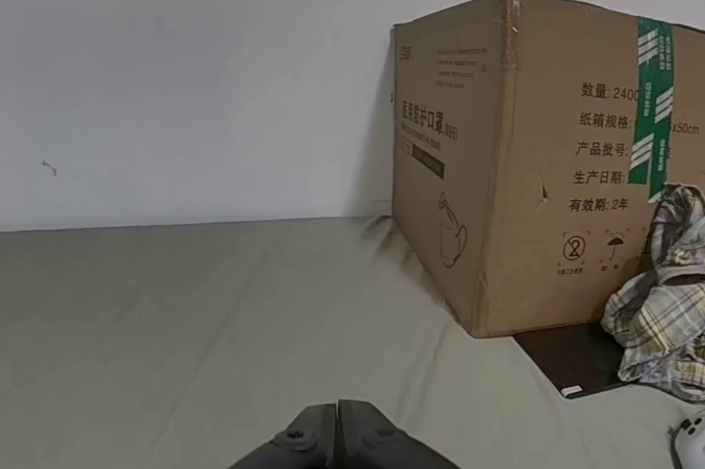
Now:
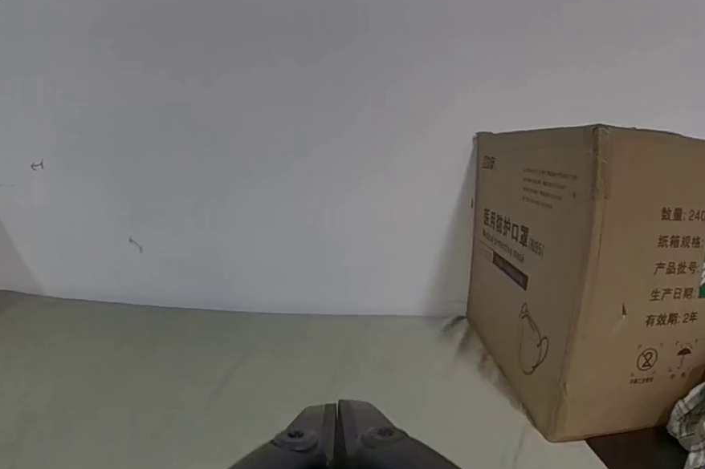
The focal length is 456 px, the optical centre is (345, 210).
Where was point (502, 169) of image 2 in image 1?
[417, 57]
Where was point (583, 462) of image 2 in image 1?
[512, 364]
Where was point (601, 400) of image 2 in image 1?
[527, 292]
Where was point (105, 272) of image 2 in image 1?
[23, 201]
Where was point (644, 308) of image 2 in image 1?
[567, 191]
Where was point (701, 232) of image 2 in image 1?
[628, 111]
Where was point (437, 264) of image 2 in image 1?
[358, 163]
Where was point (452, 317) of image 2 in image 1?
[376, 216]
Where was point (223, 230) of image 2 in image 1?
[135, 142]
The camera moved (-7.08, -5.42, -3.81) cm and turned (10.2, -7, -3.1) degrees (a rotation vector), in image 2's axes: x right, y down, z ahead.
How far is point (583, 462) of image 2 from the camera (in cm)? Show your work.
In image 1: (512, 364)
Lens distortion: too large to triangulate
Depth ≈ 56.3 cm
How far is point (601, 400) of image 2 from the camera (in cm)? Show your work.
In image 1: (527, 292)
Lens distortion: too large to triangulate
Depth ≈ 61.8 cm
